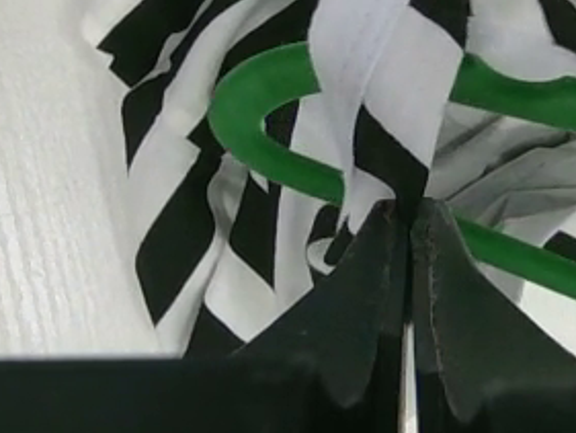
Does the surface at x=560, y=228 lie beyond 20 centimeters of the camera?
yep
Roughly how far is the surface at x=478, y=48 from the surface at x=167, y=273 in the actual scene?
approximately 14.7 centimeters
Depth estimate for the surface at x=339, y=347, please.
approximately 8.3 centimeters
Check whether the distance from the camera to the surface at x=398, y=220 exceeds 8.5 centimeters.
yep
